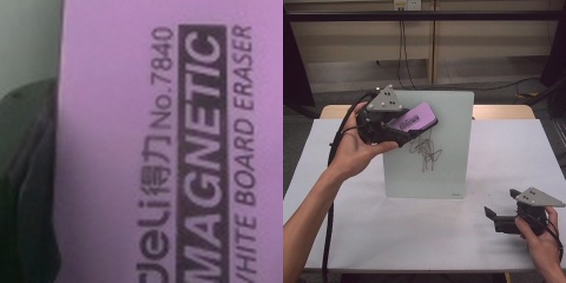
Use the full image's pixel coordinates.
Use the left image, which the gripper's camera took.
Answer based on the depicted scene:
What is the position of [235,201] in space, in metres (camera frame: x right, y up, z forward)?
(0.014, -0.009, 0.080)

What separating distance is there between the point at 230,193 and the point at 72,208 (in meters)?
0.02

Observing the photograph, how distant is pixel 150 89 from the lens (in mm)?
82

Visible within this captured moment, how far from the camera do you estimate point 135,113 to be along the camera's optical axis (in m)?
0.08

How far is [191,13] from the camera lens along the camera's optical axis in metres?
0.08

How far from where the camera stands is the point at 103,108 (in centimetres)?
8.2

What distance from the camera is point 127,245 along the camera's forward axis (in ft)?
0.26

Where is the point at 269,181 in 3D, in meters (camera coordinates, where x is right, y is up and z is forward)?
(0.019, -0.006, 0.080)

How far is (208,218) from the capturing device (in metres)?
0.08

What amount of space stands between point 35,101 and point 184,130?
0.03 meters

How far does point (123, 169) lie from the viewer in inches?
3.16

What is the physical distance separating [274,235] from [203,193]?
1.2cm

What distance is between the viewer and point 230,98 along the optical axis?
0.268ft

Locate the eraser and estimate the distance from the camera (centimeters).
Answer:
[198,96], 8.2 centimeters
